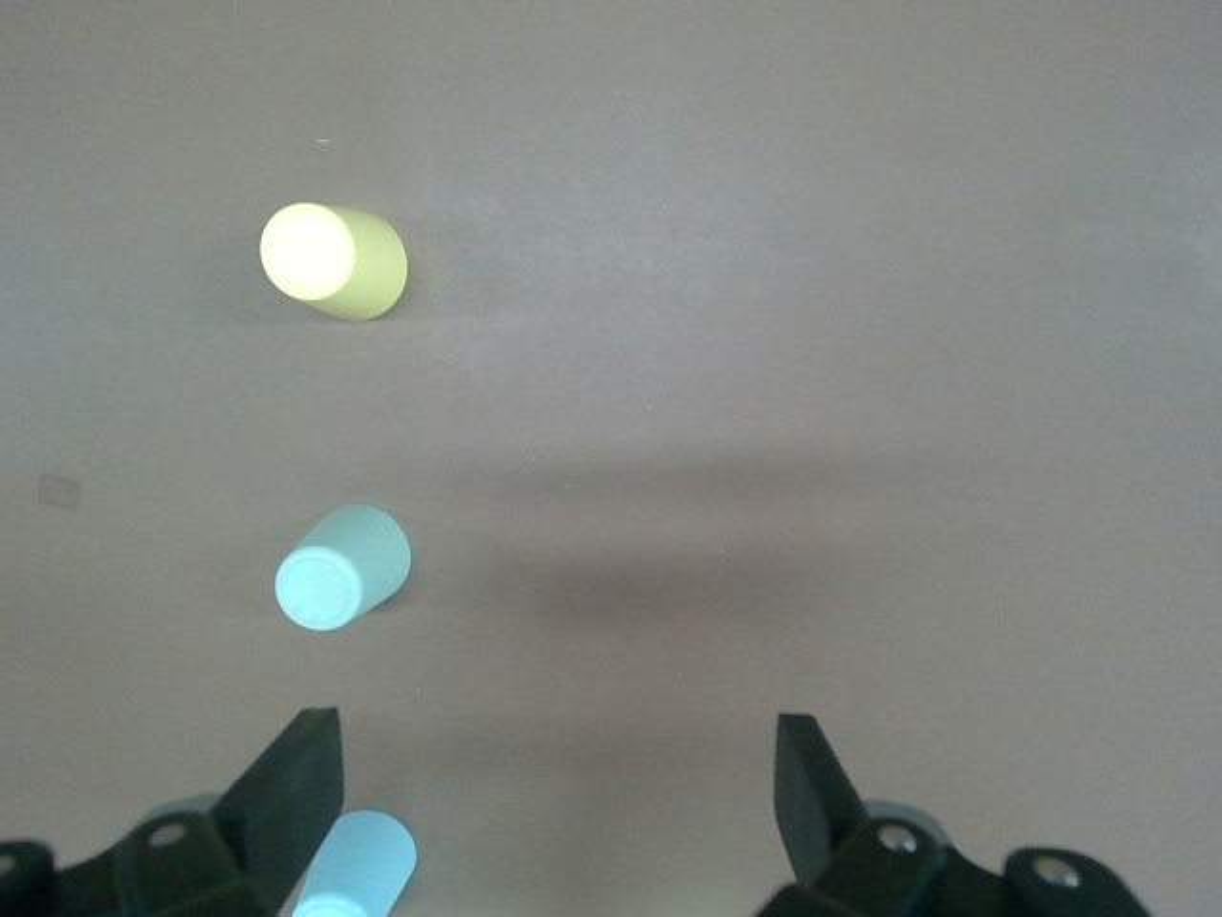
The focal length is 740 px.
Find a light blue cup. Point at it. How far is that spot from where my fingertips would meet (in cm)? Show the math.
Where the fingertips would meet: pixel (567, 730), depth ≈ 16.4 cm
Light blue cup: pixel (350, 564), depth ≈ 46.6 cm
Ahead = object depth - fingertip depth = 46.6 - 16.4 = 30.2 cm
Right of the fingertips ≈ -15.7 cm
Down from the fingertips ≈ 0.5 cm
Straight-line distance = √(ahead² + right² + down²) = √(30.2² + (-15.7)² + 0.5²) = 34.0 cm
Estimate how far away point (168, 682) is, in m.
0.568
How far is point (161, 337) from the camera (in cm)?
52.6
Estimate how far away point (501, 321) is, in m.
0.525
